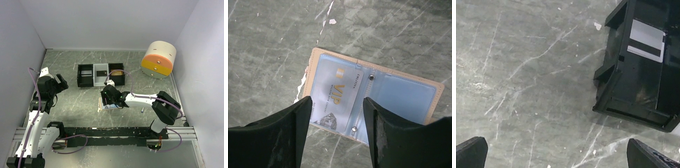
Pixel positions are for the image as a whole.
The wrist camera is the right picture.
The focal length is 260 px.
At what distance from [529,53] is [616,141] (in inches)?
6.86

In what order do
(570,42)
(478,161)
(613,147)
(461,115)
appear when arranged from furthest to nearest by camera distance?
(570,42)
(613,147)
(461,115)
(478,161)

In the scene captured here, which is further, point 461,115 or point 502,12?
point 502,12

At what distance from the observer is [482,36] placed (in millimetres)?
352

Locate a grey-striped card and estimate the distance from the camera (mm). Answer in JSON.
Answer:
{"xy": [647, 41], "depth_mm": 421}

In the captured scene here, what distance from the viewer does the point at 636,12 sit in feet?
1.341

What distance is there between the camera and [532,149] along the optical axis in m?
0.330

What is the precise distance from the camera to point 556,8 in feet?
1.296

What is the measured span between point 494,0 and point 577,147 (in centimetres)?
23.1

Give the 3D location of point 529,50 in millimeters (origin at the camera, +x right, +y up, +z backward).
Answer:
(-53, 45, -366)

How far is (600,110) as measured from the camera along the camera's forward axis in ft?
1.104

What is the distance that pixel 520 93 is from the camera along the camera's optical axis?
346 mm

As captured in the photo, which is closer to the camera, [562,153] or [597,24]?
[562,153]

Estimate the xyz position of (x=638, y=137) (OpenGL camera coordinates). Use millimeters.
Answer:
(104, -79, -378)

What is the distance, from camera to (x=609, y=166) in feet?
1.160

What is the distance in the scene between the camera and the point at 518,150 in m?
0.324

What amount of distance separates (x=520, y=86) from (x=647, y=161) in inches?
9.91

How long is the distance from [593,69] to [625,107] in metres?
0.079
